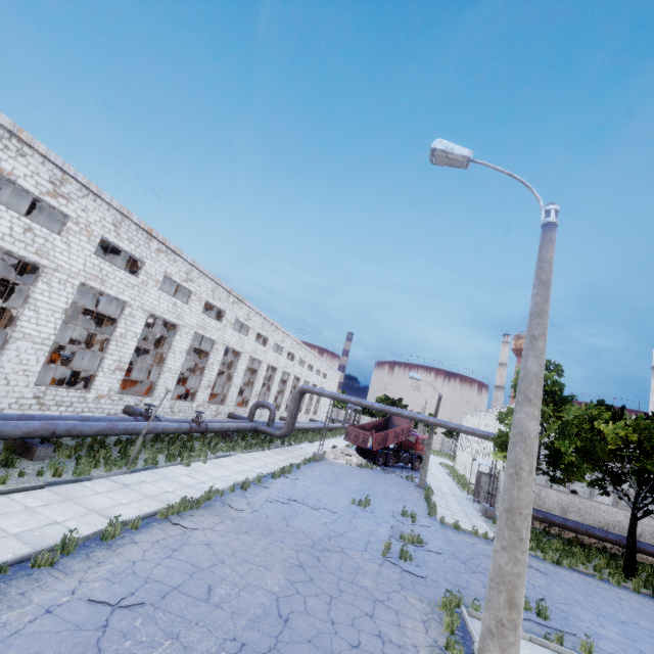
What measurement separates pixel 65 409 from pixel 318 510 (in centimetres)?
1340

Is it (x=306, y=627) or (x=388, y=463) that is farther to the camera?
(x=388, y=463)

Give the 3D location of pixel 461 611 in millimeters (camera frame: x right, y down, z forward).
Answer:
(3621, 7670, 8812)

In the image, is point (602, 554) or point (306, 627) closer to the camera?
point (306, 627)

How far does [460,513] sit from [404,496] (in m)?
3.52

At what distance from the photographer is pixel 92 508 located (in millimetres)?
9117

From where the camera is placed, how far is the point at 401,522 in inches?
605

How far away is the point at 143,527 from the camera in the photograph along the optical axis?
8820 millimetres

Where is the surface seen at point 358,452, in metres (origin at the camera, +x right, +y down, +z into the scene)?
(3.05, 12.24, 31.97)

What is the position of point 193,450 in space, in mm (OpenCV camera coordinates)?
(-7226, 6672, 17719)

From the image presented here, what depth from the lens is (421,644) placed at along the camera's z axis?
7.11m

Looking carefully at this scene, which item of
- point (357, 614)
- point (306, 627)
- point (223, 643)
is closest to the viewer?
point (223, 643)

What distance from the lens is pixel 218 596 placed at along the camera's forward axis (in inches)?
272

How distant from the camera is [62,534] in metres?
7.57

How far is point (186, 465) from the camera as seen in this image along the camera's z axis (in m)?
15.1

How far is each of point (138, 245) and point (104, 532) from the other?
1521 centimetres

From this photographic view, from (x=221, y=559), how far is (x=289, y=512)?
4899 millimetres

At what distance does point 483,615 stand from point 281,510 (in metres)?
9.55

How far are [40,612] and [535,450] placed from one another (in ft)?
27.6

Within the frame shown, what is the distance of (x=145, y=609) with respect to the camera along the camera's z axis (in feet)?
19.7

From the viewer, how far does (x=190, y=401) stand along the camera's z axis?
25.5 metres

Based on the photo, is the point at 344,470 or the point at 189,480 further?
the point at 344,470

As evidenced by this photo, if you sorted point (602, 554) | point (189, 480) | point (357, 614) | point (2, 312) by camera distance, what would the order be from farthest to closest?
point (2, 312), point (602, 554), point (189, 480), point (357, 614)
